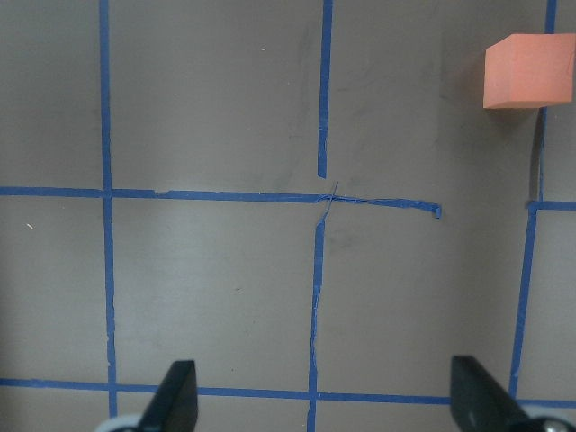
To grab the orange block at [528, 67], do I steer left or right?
right
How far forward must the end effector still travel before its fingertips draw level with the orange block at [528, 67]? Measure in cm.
24.8
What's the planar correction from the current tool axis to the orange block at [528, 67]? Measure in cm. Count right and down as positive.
20.8, -17.3
